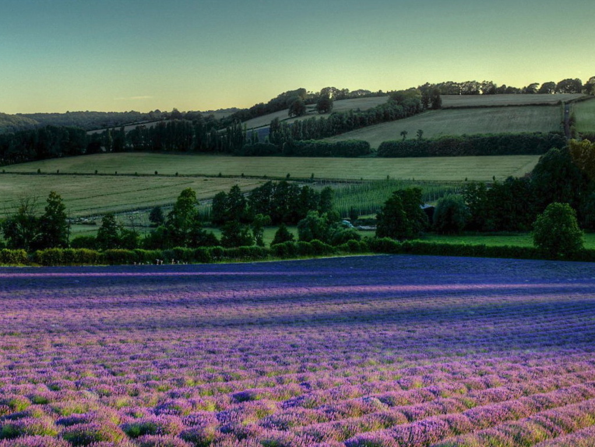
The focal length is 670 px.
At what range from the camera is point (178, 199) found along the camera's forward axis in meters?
70.7

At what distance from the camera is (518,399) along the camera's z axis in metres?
14.4

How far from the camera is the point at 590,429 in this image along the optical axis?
40.3 ft

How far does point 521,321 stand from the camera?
29.5 m

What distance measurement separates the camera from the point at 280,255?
2598 inches

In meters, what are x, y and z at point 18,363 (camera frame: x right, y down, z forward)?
(-7.12, 3.58, 16.66)

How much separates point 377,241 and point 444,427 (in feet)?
206

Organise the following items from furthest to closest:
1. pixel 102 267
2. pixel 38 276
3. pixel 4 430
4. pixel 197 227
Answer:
1. pixel 197 227
2. pixel 102 267
3. pixel 38 276
4. pixel 4 430

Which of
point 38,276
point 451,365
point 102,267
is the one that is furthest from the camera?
point 102,267

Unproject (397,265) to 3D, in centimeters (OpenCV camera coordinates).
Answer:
(877, 383, 6106)

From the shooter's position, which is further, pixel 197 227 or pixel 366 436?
pixel 197 227

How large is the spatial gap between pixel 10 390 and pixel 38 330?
9915 millimetres

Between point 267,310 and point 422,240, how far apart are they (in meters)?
50.0

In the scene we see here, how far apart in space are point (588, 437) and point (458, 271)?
157 ft

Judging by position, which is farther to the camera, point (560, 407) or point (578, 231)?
point (578, 231)

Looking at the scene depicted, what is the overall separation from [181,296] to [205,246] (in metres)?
29.2

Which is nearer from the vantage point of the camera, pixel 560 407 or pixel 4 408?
pixel 4 408

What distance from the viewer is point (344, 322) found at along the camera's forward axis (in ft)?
89.9

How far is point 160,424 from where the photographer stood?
36.0ft

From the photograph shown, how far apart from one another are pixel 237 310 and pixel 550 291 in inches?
918

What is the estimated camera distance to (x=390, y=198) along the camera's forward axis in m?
80.0

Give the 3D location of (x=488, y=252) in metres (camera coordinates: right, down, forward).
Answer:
(19.87, 3.20, 72.21)

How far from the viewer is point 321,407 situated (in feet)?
42.2
